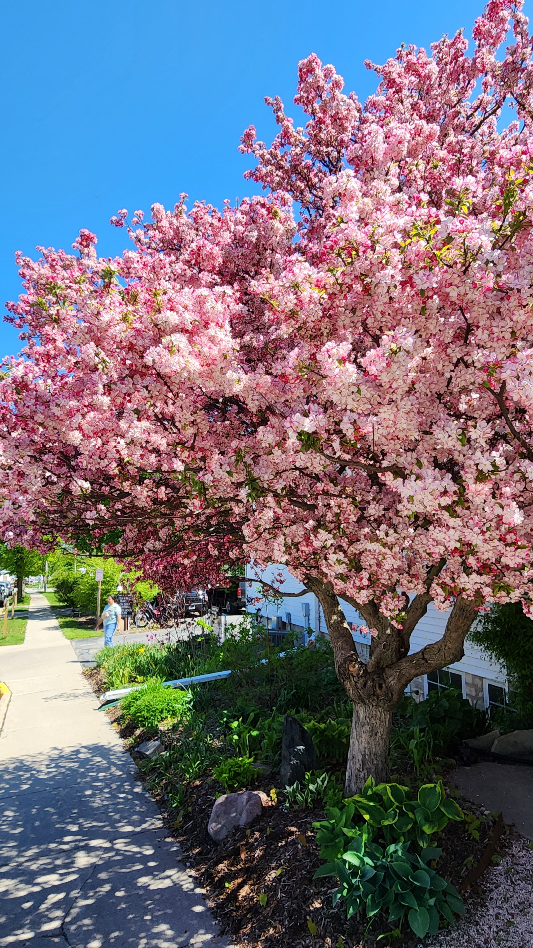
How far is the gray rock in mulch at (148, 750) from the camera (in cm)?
651.2
